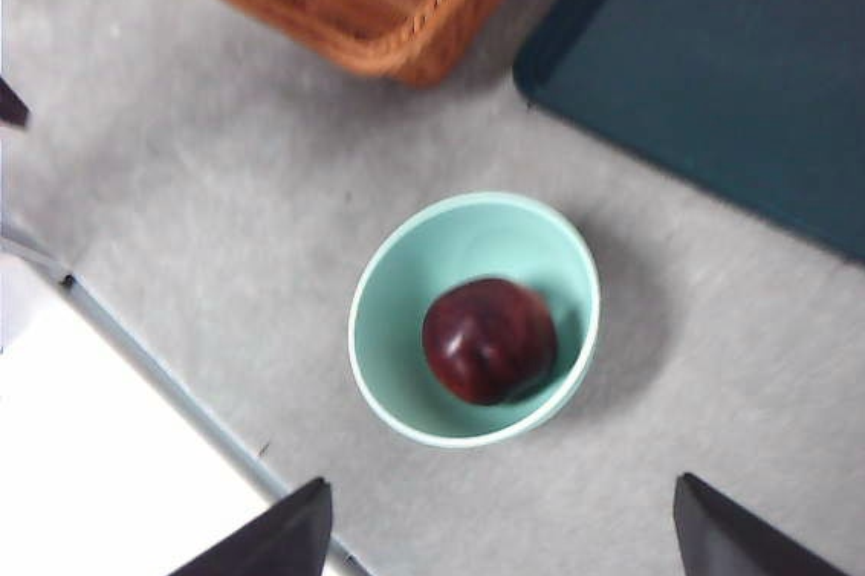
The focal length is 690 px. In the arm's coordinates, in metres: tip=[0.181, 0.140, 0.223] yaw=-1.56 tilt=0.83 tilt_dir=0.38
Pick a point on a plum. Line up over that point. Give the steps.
Plum: pixel (486, 330)
Spot straight below the gripper: (669, 567)
Gap right in the picture ≈ -0.061 m
Gap up in the picture ≈ 0.095 m
Picture right, in the arm's axes = (cos(yaw), sin(yaw)) = (cos(-1.56), sin(-1.56)) = (0.011, -1.000)
Picture up, in the arm's axes = (-sin(yaw), cos(yaw)) = (1.000, 0.011)
Move = gap right × picture right + gap up × picture up = -0.061 × (0.011, -1.000) + 0.095 × (1.000, 0.011) = (0.094, 0.062) m
New position = tip + move = (0.181, 0.140) + (0.094, 0.062) = (0.275, 0.202) m
Length of the move = √(0.094² + 0.062²) = 0.113 m
Lined up before the move (within 0.02 m)? 0.113 ≥ 0.02, so no
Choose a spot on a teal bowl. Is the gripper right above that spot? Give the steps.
Teal bowl: pixel (483, 234)
Spot straight below the gripper: (669, 567)
Gap right in the picture ≈ -0.068 m
Gap up in the picture ≈ 0.151 m
Picture right, in the arm's axes = (cos(yaw), sin(yaw)) = (cos(-1.56), sin(-1.56)) = (0.011, -1.000)
Picture up, in the arm's axes = (-sin(yaw), cos(yaw)) = (1.000, 0.011)
Move = gap right × picture right + gap up × picture up = -0.068 × (0.011, -1.000) + 0.151 × (1.000, 0.011) = (0.150, 0.070) m
New position = tip + move = (0.181, 0.140) + (0.150, 0.070) = (0.331, 0.210) m
Length of the move = √(0.150² + 0.070²) = 0.166 m
Lined up (within 0.02 m)? 0.166 ≥ 0.02, so no
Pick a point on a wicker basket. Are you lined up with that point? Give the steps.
Wicker basket: pixel (355, 12)
Spot straight below the gripper: (669, 567)
Gap right in the picture ≈ -0.171 m
Gap up in the picture ≈ 0.348 m
Picture right, in the arm's axes = (cos(yaw), sin(yaw)) = (cos(-1.56), sin(-1.56)) = (0.011, -1.000)
Picture up, in the arm's axes = (-sin(yaw), cos(yaw)) = (1.000, 0.011)
Move = gap right × picture right + gap up × picture up = -0.171 × (0.011, -1.000) + 0.348 × (1.000, 0.011) = (0.346, 0.175) m
New position = tip + move = (0.181, 0.140) + (0.346, 0.175) = (0.527, 0.315) m
Length of the move = √(0.346² + 0.175²) = 0.388 m
Lined up (within 0.02 m)? 0.388 ≥ 0.02, so no
